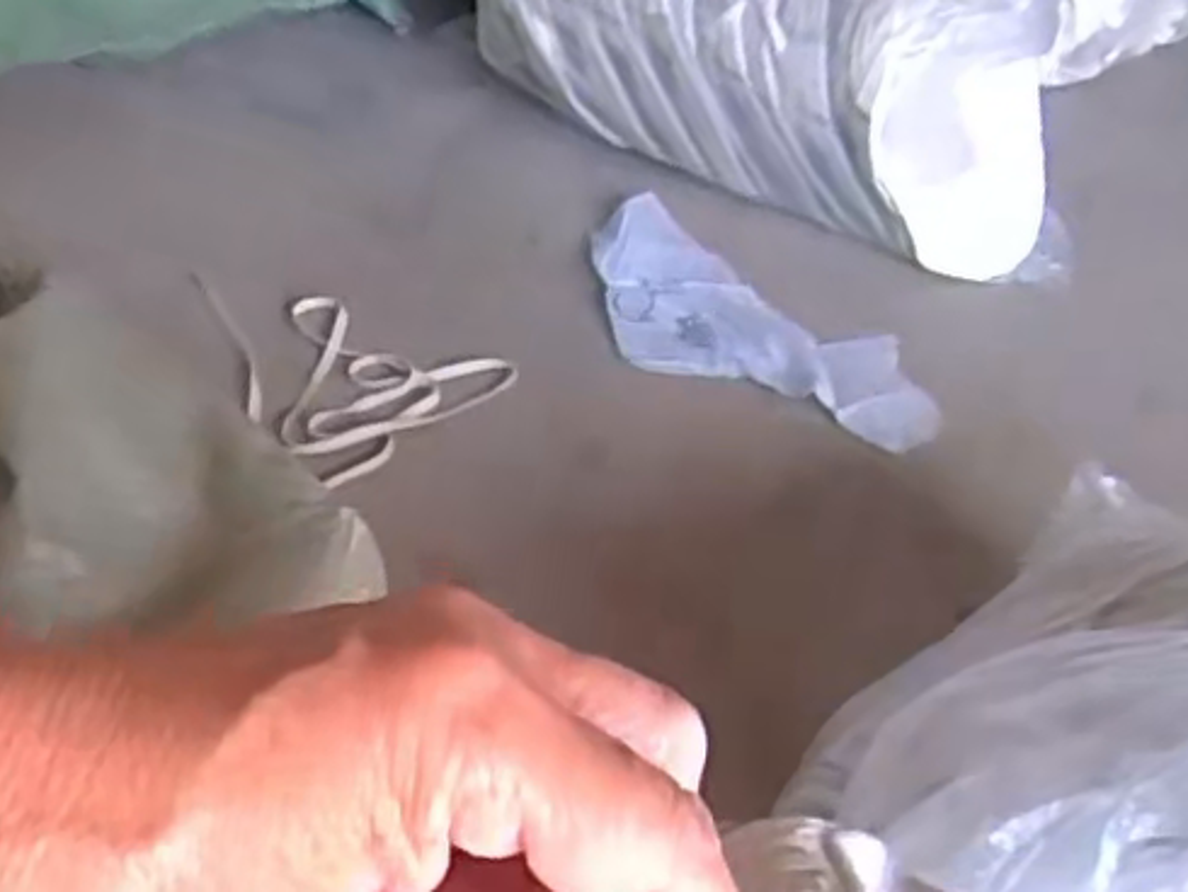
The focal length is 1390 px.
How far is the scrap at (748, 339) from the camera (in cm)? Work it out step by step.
Opposite edges: (591, 237), (931, 440)
Real span ~ 26.8 cm
Span in the image = sqrt((931 - 591)**2 + (440 - 237)**2) = 396 px
Distance = focal length * real span / span in the image = 1390 * 26.8 / 396 = 94.1 cm
